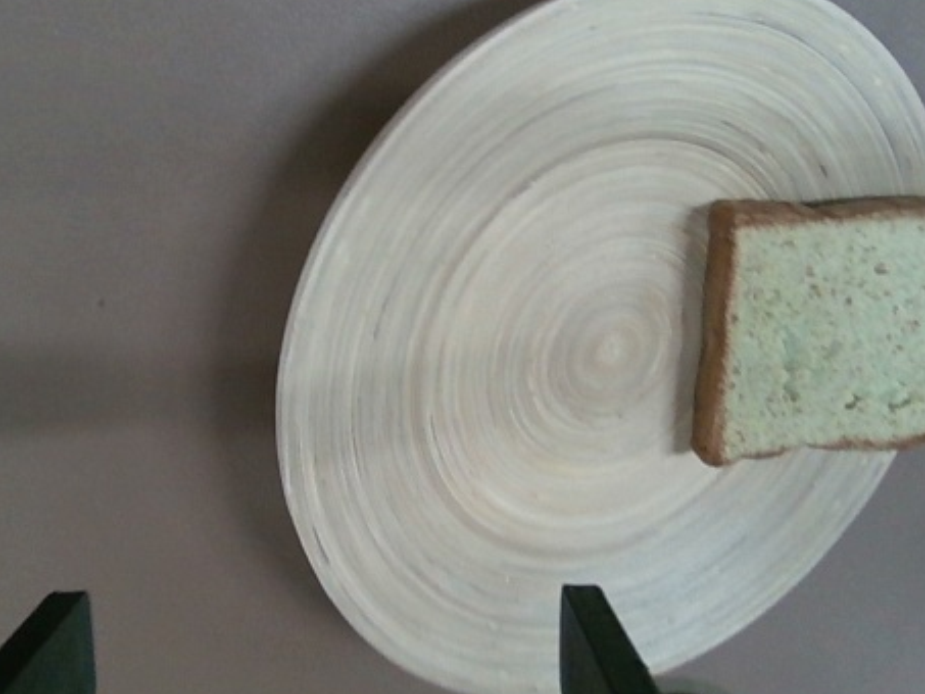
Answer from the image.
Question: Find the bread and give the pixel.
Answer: (854, 329)

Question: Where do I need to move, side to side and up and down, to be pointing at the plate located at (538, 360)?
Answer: Right: 7.4 centimeters; up: 2.6 centimeters.

